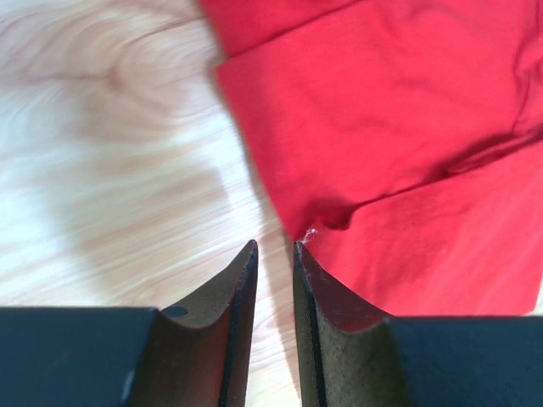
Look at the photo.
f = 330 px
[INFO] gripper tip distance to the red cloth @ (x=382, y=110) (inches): 4.2
